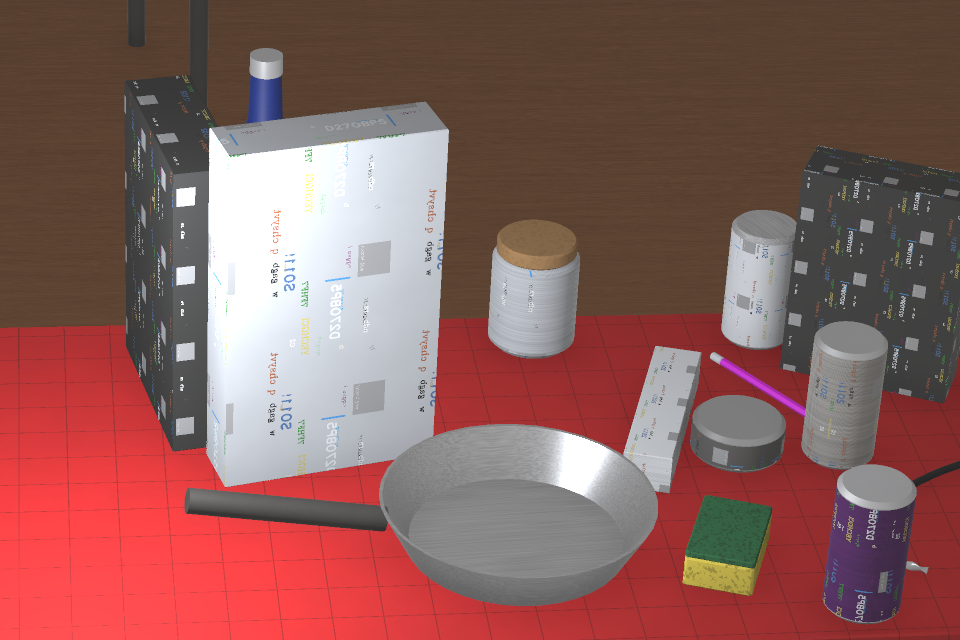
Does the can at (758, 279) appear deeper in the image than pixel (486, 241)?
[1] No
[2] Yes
1
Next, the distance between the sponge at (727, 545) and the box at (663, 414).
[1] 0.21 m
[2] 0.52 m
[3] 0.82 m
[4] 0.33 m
1
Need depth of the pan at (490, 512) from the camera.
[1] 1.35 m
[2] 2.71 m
2
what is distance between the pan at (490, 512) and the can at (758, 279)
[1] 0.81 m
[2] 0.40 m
2
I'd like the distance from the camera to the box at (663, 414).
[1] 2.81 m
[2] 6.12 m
1
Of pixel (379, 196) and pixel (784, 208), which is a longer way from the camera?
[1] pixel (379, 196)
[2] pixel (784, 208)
2
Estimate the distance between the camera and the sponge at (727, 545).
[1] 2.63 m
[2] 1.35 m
1
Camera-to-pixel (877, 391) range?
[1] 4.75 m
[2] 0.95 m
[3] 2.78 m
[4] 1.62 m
3
